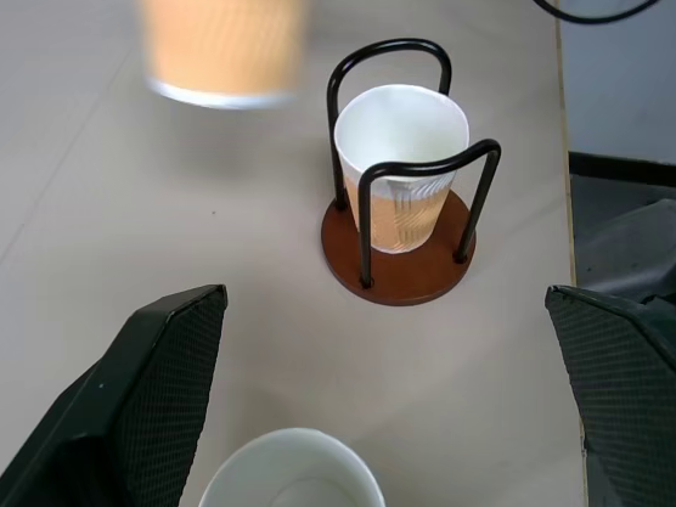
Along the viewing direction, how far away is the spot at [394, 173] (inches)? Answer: I'd estimate 8.9 inches.
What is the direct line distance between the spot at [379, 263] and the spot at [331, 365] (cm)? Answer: Somewhere around 7.5 centimetres.
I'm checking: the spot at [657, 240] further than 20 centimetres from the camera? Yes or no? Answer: Yes
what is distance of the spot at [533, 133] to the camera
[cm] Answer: The camera is 37.1 centimetres from the spot at [533, 133].
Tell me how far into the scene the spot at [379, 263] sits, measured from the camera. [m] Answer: Estimated at 0.320 metres.
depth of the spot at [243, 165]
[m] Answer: Depth: 0.375 metres.
